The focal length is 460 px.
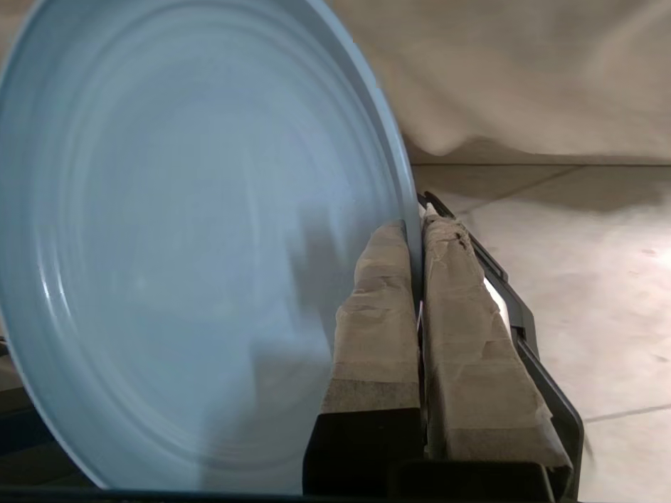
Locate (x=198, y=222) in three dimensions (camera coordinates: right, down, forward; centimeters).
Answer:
(-5.2, -1.1, 18.0)

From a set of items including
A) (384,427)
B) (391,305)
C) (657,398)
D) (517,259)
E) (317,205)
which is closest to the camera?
(384,427)

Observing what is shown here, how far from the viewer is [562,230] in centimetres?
61.0

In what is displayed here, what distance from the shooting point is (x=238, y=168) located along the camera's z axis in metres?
0.167

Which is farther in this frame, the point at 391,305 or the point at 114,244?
the point at 114,244

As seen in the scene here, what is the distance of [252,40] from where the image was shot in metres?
0.147

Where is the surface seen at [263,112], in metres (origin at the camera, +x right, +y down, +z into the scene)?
(-0.024, -0.046, 0.155)

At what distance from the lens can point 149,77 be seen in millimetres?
167

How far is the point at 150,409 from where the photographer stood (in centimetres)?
19.4

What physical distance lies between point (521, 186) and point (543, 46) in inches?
17.50

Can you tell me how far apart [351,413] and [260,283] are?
10.2 centimetres

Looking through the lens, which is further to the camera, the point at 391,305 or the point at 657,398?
the point at 657,398

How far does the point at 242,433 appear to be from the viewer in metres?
0.180

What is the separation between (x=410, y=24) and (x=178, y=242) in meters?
0.169

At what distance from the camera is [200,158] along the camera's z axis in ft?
0.565

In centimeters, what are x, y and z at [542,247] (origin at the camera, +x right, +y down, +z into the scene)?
(29.3, -0.6, 62.4)

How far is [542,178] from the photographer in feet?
2.050

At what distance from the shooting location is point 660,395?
533mm

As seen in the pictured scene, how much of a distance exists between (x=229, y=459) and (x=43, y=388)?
0.081 metres

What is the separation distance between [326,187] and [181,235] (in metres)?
0.067

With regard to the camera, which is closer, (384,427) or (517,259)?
(384,427)

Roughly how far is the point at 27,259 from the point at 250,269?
9.6 centimetres

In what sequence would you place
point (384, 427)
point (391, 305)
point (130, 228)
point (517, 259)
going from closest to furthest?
point (384, 427)
point (391, 305)
point (130, 228)
point (517, 259)
